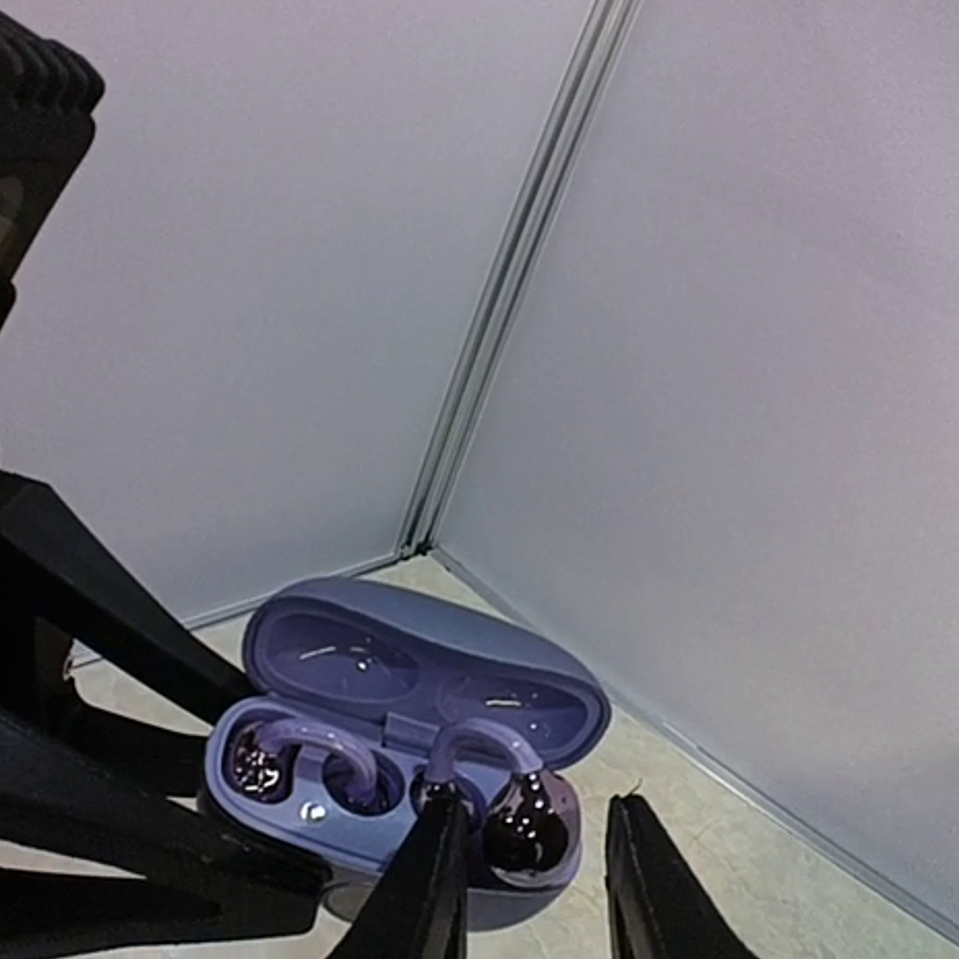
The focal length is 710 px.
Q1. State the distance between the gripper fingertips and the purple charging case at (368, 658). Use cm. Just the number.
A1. 3.8

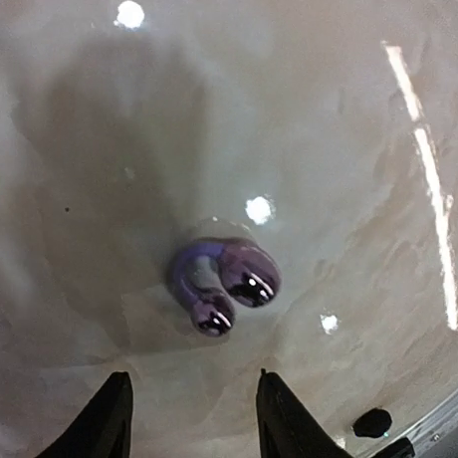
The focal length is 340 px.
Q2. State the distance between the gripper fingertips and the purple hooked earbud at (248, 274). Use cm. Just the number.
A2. 4.1

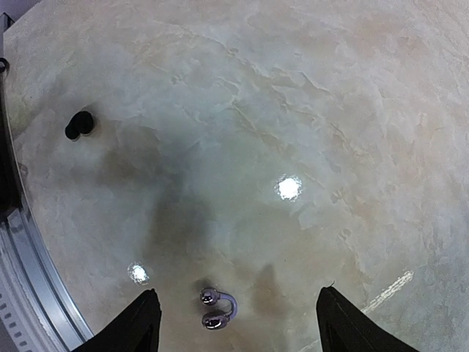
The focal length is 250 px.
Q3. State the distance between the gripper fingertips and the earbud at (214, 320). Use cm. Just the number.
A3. 8.2

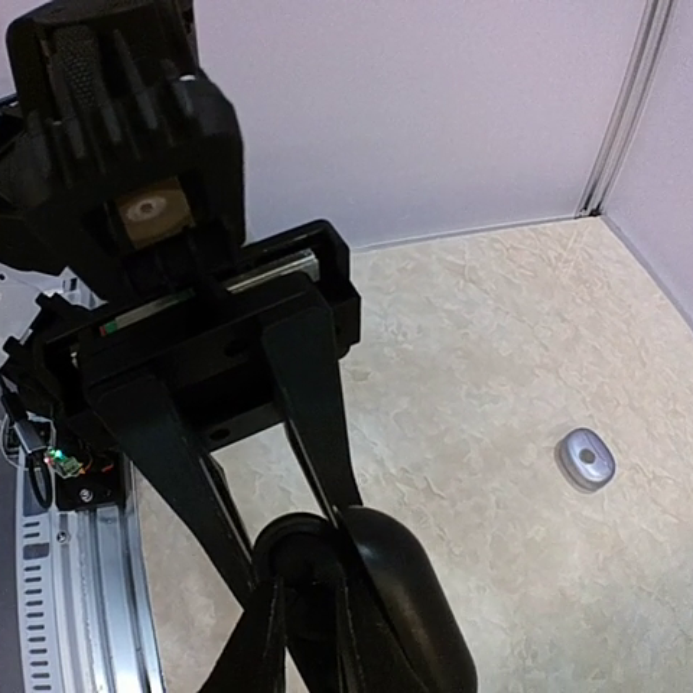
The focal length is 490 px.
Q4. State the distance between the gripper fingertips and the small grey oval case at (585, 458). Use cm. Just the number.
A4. 40.6

